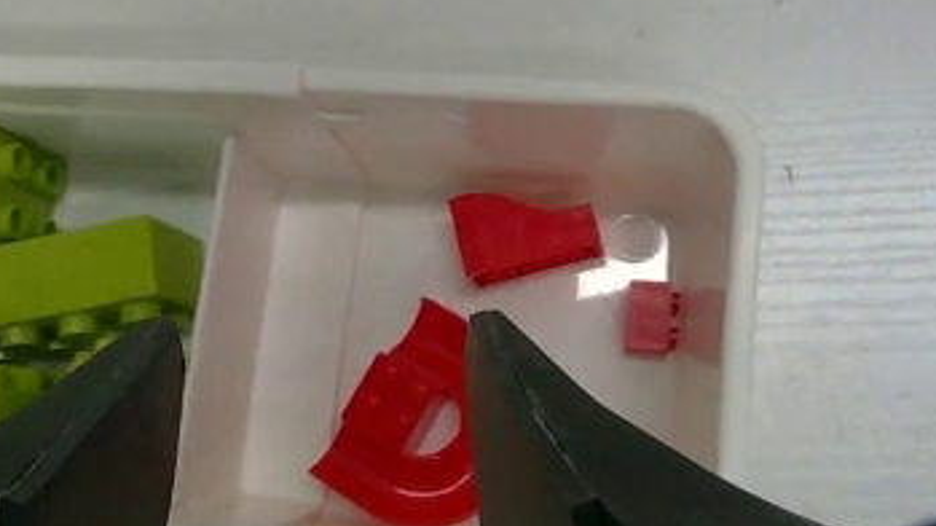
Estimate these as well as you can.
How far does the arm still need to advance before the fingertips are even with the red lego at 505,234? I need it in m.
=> 0.069 m.
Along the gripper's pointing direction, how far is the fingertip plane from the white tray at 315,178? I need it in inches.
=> 3.6 in.
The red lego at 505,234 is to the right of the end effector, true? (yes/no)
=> Yes.
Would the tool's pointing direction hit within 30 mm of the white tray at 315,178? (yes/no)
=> No.
